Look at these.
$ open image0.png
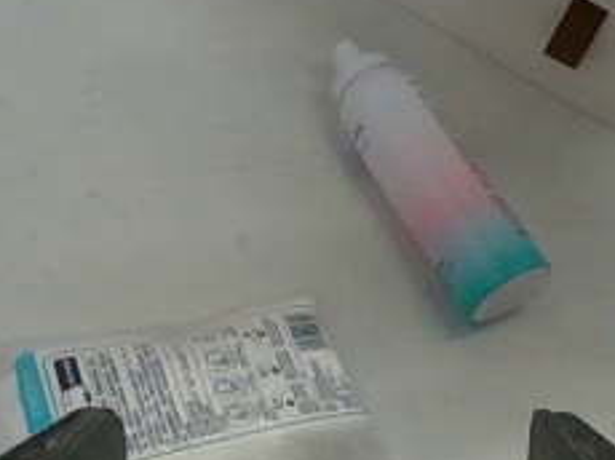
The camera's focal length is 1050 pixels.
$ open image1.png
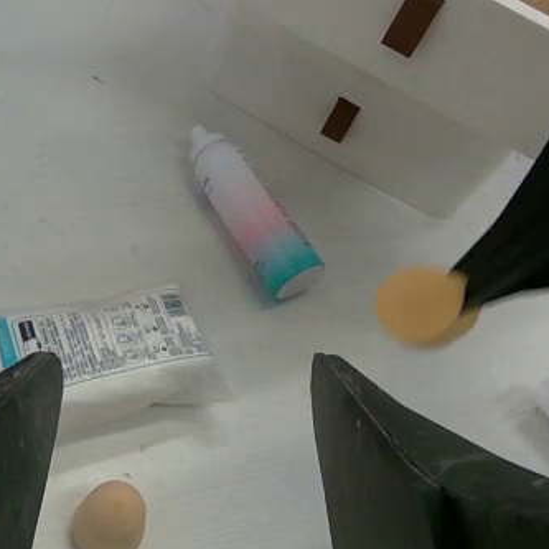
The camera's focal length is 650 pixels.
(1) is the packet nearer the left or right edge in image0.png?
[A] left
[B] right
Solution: [A]
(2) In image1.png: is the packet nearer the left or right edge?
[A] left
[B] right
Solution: [A]
